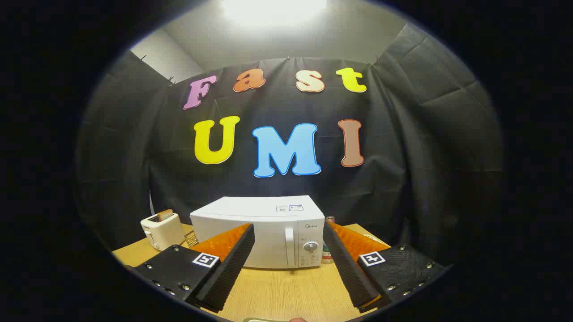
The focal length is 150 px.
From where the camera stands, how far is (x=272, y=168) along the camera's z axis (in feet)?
2.41

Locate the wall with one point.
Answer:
[425, 147]

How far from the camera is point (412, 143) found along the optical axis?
593mm

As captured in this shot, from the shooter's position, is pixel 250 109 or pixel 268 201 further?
pixel 250 109

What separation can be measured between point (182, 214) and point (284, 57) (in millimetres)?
1472

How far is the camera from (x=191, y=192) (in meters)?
0.72

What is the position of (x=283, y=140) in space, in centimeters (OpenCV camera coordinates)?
(-4.0, -15.5, 74.1)

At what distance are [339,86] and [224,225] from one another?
99.6 cm

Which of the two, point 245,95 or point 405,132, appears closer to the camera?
point 405,132

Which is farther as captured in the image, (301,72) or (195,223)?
(301,72)

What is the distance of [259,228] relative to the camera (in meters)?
0.34

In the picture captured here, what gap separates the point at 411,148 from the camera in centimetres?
59.8

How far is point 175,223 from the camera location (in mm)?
458

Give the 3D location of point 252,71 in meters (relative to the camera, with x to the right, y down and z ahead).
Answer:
(-0.270, -0.764, 0.792)

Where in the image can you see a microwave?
(264, 232)

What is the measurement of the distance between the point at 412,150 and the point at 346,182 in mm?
443

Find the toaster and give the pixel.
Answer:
(160, 230)

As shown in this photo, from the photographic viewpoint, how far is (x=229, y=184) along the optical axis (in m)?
0.74

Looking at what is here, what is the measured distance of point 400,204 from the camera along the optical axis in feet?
2.07

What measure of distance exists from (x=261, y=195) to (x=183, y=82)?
1.26 metres
